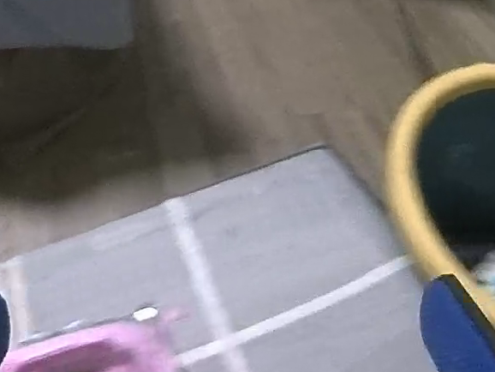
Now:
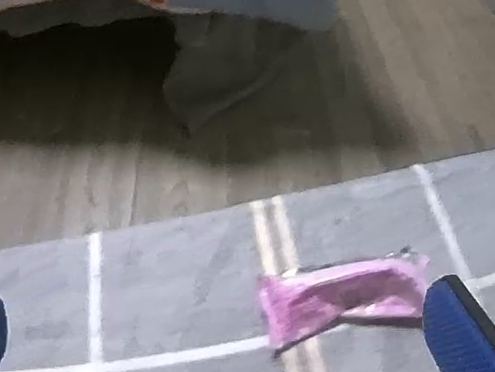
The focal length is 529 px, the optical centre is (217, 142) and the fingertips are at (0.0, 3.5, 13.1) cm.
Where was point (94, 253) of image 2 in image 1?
out of view
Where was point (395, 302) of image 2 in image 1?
[127, 371]
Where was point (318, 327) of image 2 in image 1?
out of view
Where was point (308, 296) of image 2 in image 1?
out of view
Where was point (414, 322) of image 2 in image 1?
out of view
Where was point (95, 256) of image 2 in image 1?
out of view
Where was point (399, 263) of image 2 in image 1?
[122, 329]
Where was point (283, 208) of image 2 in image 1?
[18, 270]
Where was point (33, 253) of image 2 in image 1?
out of view
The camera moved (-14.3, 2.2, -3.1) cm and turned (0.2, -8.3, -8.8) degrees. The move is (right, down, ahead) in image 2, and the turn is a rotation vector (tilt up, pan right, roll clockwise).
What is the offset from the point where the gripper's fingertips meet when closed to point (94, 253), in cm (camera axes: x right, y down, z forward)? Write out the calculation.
Same point in image 1: out of view, so can't triangulate
Depth by eye ≈ 35.3 cm
Right of the camera ≈ -8.5 cm
Down from the camera ≈ 7.7 cm
Offset = (right, down, depth) - fingertips = (-8.5, 7.7, 35.3) - (0.0, 3.5, 13.1) = (-8.5, 4.2, 22.2) cm
Would the fingertips close on that exact spot? no
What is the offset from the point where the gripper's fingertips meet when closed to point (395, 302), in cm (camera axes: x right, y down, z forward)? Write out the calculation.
Same point in image 1: (127, 371)
Lens distortion: too large to triangulate
Depth by eye ≈ 30.6 cm
Right of the camera ≈ 11.1 cm
Down from the camera ≈ 10.0 cm
Offset = (right, down, depth) - fingertips = (11.1, 10.0, 30.6) - (0.0, 3.5, 13.1) = (11.1, 6.5, 17.5) cm
Would the fingertips close on that exact spot? no
